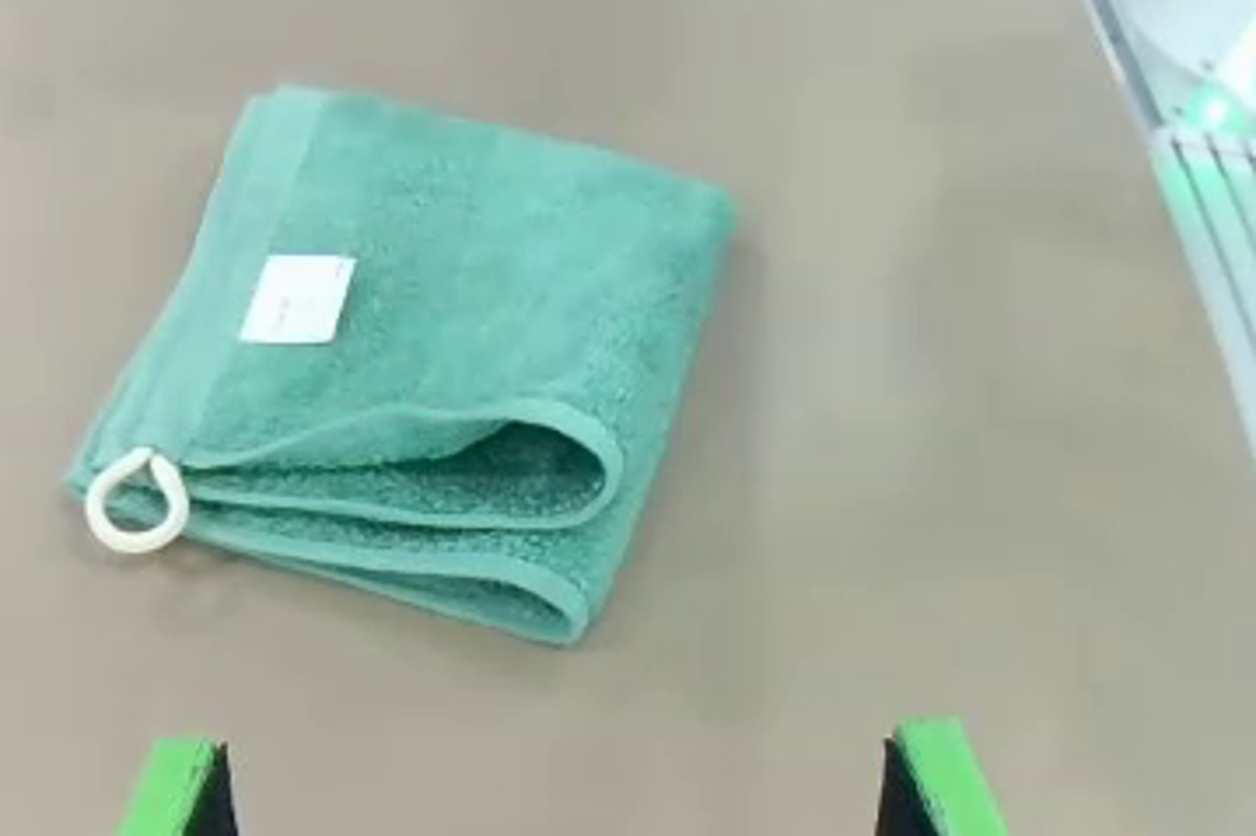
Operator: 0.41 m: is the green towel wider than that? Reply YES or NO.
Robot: NO.
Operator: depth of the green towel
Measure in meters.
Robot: 0.370 m.
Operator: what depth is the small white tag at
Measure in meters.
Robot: 0.394 m.
